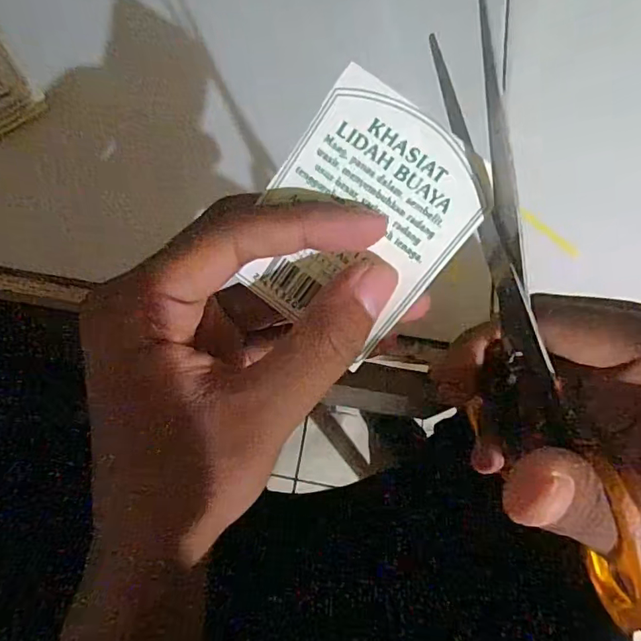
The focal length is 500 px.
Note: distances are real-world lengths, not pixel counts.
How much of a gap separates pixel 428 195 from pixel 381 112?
0.027 meters

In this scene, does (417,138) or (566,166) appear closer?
(417,138)

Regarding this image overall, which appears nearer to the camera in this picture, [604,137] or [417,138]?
[417,138]

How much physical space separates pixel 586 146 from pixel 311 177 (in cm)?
50.1

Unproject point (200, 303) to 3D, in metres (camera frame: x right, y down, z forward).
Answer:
(-0.035, -0.005, 0.142)

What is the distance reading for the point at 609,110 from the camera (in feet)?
1.699

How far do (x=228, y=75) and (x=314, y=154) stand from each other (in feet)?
1.411

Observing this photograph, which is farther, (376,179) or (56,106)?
(56,106)

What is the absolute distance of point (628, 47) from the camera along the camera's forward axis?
0.488 meters

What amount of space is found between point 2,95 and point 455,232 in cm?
26.9

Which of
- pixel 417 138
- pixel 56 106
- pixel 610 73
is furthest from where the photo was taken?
pixel 610 73

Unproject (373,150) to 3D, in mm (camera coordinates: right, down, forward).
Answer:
(15, -49, 145)

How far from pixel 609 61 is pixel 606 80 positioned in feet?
0.054

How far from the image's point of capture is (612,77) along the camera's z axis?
0.505 m

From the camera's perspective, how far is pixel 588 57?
508 millimetres

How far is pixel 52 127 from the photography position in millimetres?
271

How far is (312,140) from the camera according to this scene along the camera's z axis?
14.4cm

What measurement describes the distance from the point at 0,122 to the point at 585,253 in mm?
561

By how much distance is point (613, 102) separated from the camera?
513 millimetres

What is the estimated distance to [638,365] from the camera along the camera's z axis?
0.521ft

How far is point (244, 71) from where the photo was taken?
519 millimetres

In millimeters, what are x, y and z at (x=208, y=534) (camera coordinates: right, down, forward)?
(-34, 65, 151)

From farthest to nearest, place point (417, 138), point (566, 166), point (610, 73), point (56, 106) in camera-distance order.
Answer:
point (566, 166) > point (610, 73) > point (56, 106) > point (417, 138)
